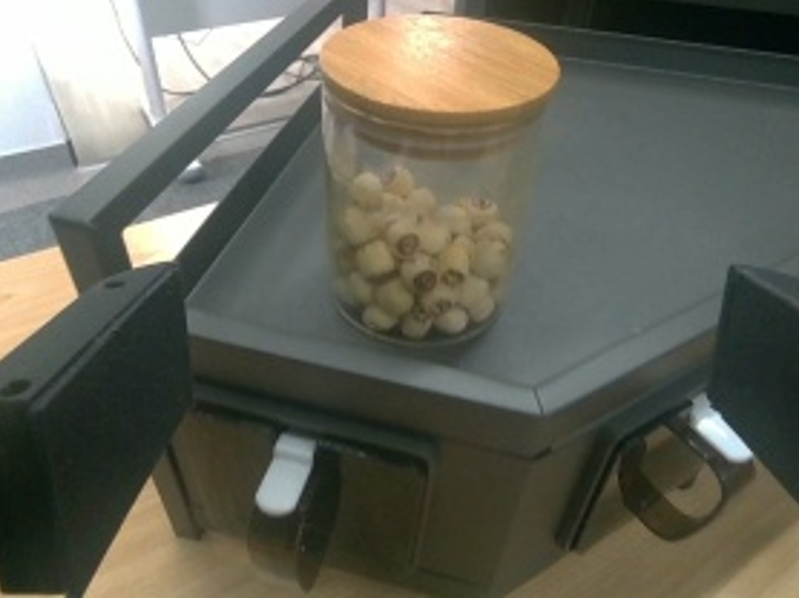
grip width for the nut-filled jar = 0.055 m
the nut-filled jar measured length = 0.093 m
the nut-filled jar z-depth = 0.155 m
